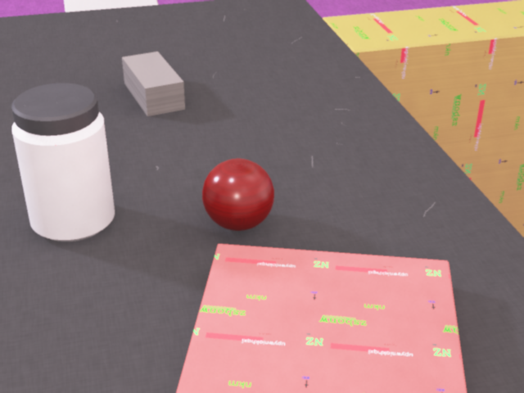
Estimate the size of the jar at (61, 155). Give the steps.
Physical size ≈ 12.1 cm
Edges: (52, 83), (72, 241)
Size in pixels = √((72 - 52)² + (241 - 83)²) = 159 px
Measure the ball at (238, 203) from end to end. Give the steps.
Physical size ≈ 5.5 cm
Edges: (238, 159), (238, 230)
Size in pixels = 230 - 159 = 71 px
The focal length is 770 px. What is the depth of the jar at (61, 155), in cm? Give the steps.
Distance = focal length × physical size / size in pixels = 770 × 12.1 / 159 = 58.6 cm
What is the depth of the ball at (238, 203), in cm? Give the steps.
Distance = focal length × physical size / size in pixels = 770 × 5.5 / 71 = 59.6 cm
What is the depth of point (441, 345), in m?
0.473
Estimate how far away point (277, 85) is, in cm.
84.3
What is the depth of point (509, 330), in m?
0.517
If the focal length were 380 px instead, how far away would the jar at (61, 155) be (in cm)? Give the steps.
Distance = focal length × physical size / size in pixels = 380 × 12.1 / 159 = 28.9 cm
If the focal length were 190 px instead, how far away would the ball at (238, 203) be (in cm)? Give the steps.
Distance = focal length × physical size / size in pixels = 190 × 5.5 / 71 = 14.7 cm
